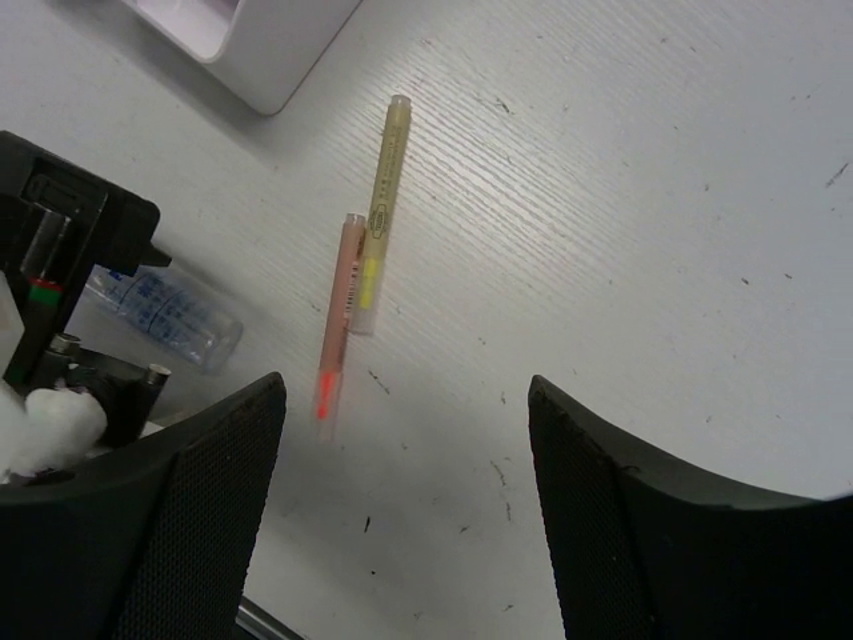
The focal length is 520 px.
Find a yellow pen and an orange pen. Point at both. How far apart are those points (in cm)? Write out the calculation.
Yellow pen: at (397, 120), depth ≈ 25.8 cm
Orange pen: at (329, 379), depth ≈ 27.1 cm
Offset in the image plane ≈ 13.4 cm
Depth offset = 27.1 - 25.8 = 1.3 cm
Distance = √(offset in the image plane² + depth offset²) = √(13.4² + 1.3²) = 13.5 cm
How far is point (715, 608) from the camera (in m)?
0.06
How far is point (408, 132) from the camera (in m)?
0.26
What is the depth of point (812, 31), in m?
0.26
